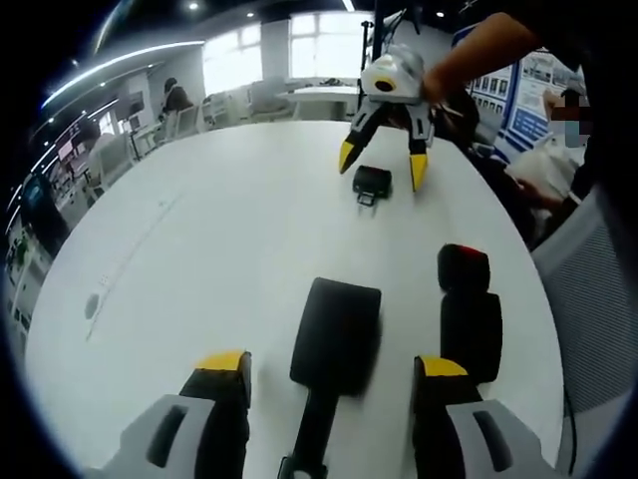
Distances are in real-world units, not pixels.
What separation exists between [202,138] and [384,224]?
28.11 inches

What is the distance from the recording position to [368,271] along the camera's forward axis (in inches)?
7.67

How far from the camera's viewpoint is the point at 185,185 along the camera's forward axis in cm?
32.5

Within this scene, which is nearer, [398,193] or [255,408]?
[255,408]

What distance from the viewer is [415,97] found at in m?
0.192

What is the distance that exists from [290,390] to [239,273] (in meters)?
0.118

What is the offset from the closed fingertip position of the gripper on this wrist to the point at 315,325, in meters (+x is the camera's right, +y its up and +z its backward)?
(-0.011, 0.015, -0.016)

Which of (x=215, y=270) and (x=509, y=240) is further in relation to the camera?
(x=509, y=240)

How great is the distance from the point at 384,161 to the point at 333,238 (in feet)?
0.768

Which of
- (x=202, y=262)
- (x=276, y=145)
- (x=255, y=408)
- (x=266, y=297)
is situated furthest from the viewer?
(x=276, y=145)

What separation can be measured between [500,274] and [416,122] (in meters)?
0.220

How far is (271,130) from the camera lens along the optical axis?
52.4 centimetres

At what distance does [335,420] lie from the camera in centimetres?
11.2

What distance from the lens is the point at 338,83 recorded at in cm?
309.0

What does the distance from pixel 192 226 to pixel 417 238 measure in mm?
285

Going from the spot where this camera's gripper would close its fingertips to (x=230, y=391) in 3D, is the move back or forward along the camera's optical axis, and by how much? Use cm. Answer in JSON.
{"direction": "back", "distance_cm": 5.0}

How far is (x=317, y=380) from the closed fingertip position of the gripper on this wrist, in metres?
0.019

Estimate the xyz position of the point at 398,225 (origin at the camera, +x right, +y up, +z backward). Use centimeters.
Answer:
(8.3, 3.9, -23.9)

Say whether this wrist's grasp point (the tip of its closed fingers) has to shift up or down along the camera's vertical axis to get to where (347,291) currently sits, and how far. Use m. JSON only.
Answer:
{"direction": "up", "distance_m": 0.034}

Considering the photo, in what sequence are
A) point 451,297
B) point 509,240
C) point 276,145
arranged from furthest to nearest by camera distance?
point 276,145, point 509,240, point 451,297

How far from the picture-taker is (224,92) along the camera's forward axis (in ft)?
9.888

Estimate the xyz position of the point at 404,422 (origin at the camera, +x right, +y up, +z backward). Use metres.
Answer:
(0.054, -0.115, -0.108)

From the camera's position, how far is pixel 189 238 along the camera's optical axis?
22.7 cm

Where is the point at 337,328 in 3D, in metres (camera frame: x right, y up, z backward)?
(0.006, -0.046, -0.131)

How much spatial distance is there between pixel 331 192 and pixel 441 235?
15.6cm

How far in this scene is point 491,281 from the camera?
183 mm

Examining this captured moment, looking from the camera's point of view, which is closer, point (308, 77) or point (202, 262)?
point (202, 262)
